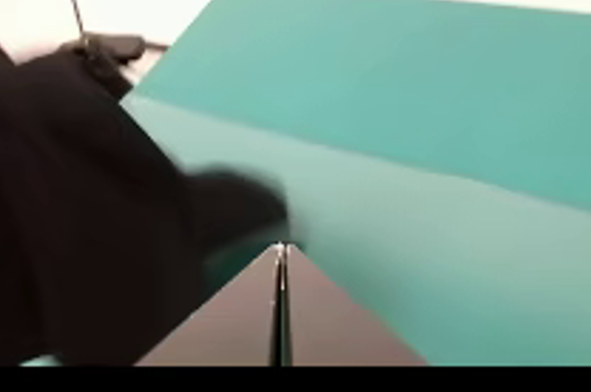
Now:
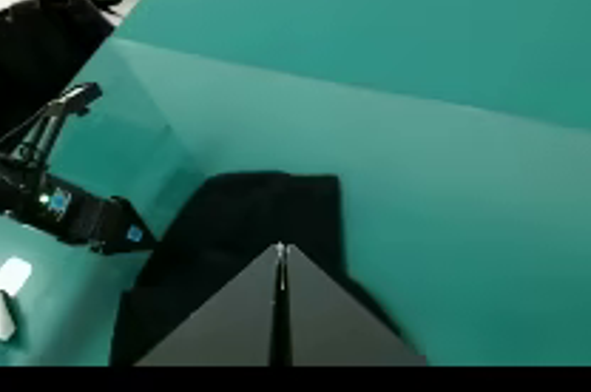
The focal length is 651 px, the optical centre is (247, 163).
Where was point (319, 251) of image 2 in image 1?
hidden
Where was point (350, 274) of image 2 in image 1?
hidden
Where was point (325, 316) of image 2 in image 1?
on the gripper
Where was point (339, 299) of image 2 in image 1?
on the gripper
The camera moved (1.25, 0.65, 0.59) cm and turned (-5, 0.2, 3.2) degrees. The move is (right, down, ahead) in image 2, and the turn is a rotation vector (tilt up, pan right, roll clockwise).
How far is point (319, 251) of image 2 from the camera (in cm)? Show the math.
Same point in image 1: hidden, so can't triangulate
Depth ≈ 69.5 cm
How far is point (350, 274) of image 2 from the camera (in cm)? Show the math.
Same point in image 1: hidden, so can't triangulate
Depth ≈ 67.7 cm
